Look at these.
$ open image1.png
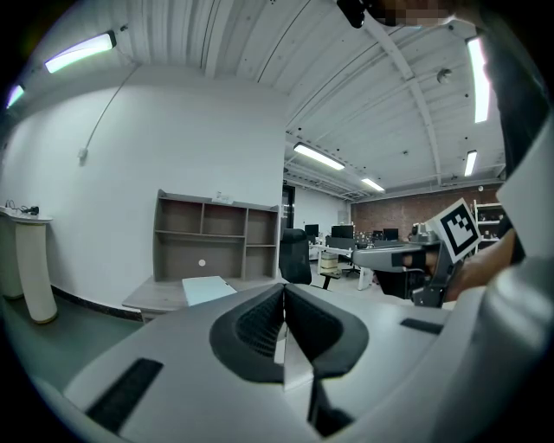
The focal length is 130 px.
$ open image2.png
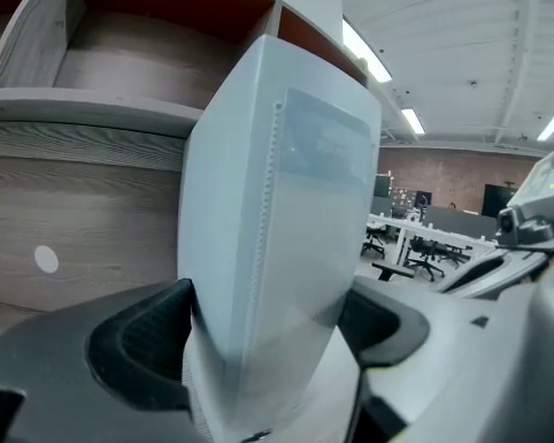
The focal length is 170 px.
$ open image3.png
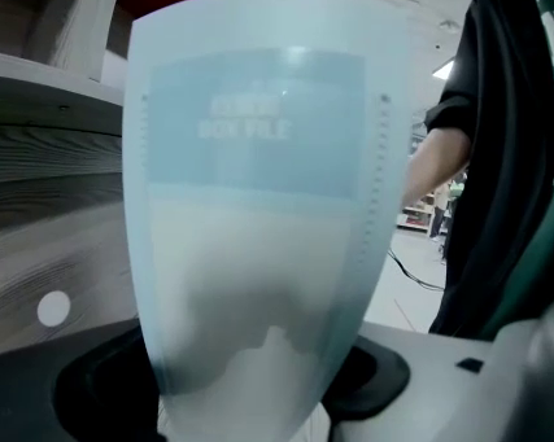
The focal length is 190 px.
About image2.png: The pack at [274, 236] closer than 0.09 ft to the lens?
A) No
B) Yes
A
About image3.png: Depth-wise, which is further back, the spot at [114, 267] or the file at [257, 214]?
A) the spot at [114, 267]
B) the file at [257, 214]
A
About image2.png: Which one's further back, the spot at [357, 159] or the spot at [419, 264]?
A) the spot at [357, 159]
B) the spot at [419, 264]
B
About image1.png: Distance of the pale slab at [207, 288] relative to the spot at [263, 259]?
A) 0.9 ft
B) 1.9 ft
B
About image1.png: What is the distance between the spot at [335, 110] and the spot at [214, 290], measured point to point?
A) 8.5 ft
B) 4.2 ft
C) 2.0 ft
A
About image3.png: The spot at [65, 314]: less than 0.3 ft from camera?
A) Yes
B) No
B
